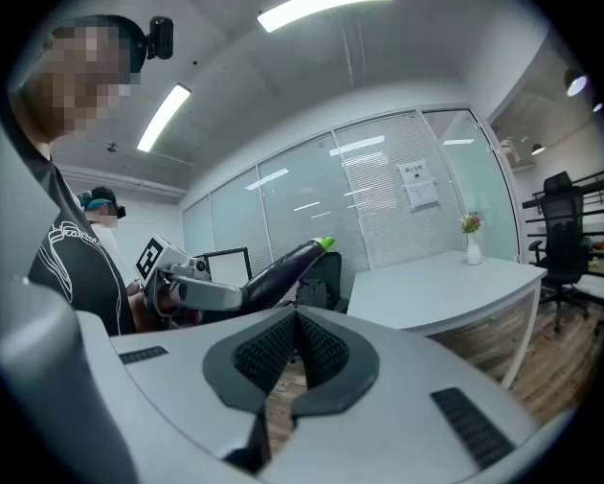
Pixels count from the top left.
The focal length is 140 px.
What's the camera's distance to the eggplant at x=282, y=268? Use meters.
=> about 0.170 meters
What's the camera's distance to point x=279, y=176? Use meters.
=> about 1.774 meters
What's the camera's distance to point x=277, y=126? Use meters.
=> about 1.792 meters
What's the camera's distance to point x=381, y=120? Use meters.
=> about 1.276 meters
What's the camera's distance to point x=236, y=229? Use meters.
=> about 2.059 meters
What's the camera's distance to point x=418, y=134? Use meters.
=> about 1.133 meters
